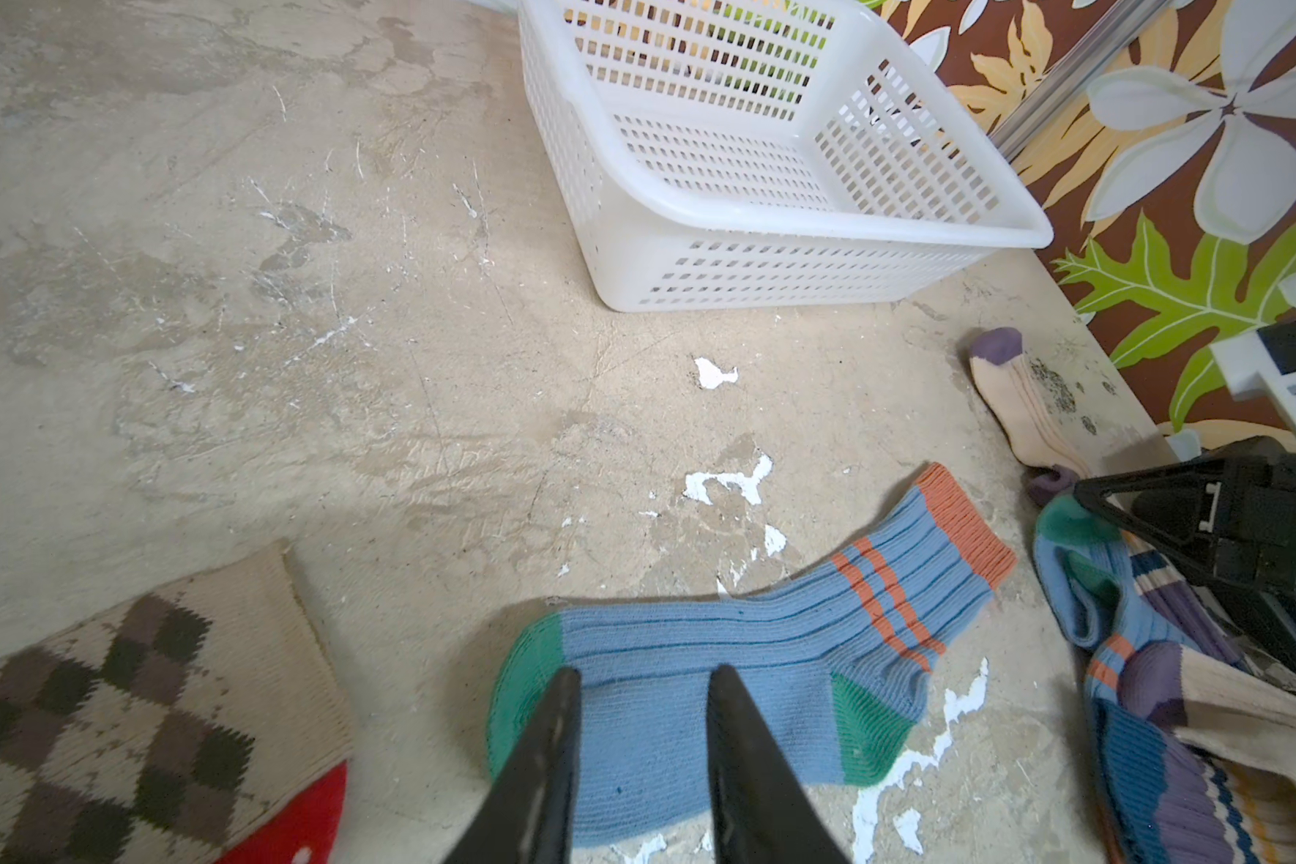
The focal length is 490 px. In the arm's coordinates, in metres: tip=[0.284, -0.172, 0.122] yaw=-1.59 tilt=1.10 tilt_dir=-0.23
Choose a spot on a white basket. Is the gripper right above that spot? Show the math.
White basket: at (775, 166)
Spot straight below the gripper: (534, 731)
Offset right in the picture ~ 0.157 m
Offset up in the picture ~ 0.405 m
Picture right, in the arm's axes = (cos(yaw), sin(yaw)) = (cos(-1.59), sin(-1.59)) = (-0.019, -1.000)
Picture up, in the arm's axes = (-sin(yaw), cos(yaw)) = (1.000, -0.019)
Move = offset right * picture right + offset up * picture up = 0.157 * (-0.019, -1.000) + 0.405 * (1.000, -0.019) = (0.402, -0.165) m
Goal = tip + move = (0.284, -0.172) + (0.402, -0.165) = (0.686, -0.337) m
Length of the move = sqrt(0.402**2 + (-0.165)**2) = 0.435 m
Lined up (within 0.02 m)? 0.435 >= 0.02, so no
